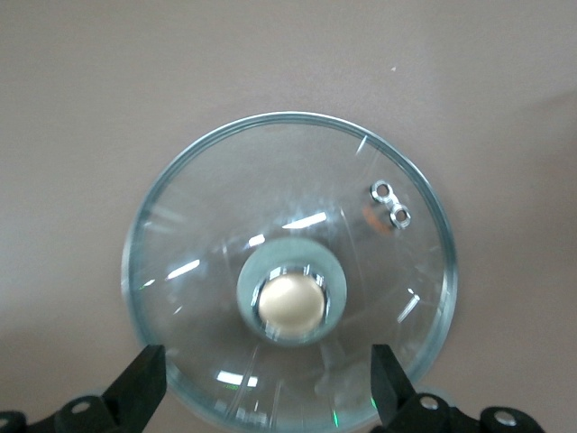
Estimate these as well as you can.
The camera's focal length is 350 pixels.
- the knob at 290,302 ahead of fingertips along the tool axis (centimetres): 4.1
